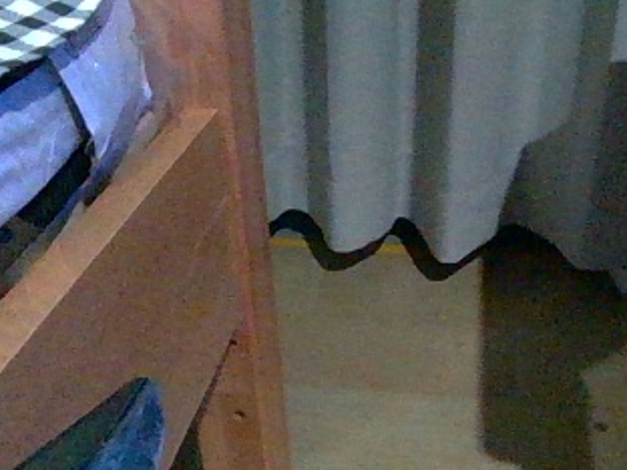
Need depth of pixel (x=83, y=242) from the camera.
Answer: Looking through the camera, pixel (x=83, y=242) is about 0.364 m away.
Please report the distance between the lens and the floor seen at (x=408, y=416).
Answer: Seen from the camera, the floor seen at (x=408, y=416) lies at a depth of 0.809 m.
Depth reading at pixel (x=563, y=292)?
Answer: As far as I can tell, pixel (x=563, y=292) is 0.992 m from the camera.
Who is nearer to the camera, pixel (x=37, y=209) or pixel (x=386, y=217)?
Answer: Of pixel (x=37, y=209) and pixel (x=386, y=217), nearest the camera position is pixel (x=37, y=209).
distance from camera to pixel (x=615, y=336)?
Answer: Looking through the camera, pixel (x=615, y=336) is about 0.908 m away.
